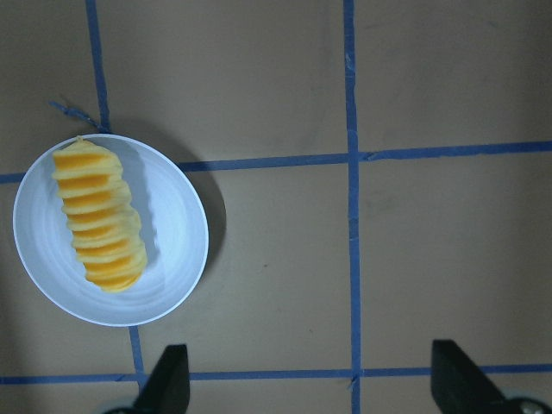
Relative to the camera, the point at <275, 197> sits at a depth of 0.411 m.
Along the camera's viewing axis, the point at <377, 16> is 0.369 m out.
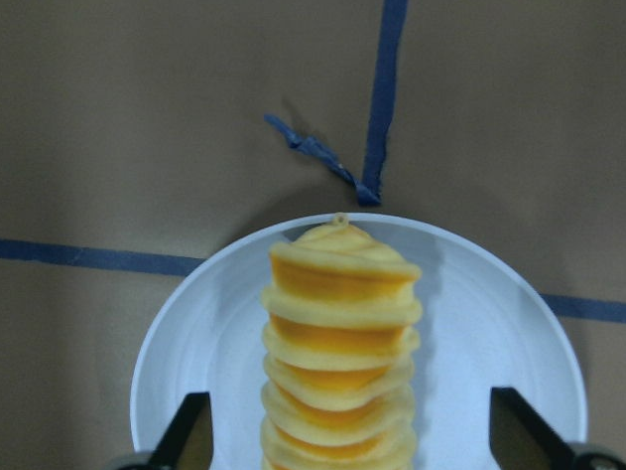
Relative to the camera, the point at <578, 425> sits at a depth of 0.195 m.
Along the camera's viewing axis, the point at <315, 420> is 0.175 m out.
